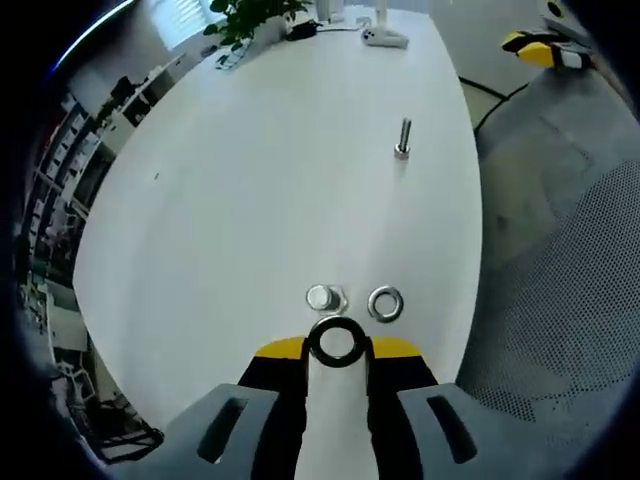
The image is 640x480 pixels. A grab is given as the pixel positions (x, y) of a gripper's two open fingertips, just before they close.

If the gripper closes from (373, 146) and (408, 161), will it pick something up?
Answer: No

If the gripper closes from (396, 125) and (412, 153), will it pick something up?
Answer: Yes

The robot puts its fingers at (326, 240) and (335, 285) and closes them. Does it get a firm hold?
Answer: No

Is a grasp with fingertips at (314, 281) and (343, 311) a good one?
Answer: Yes

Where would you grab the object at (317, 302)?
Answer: [[317, 322], [333, 276]]

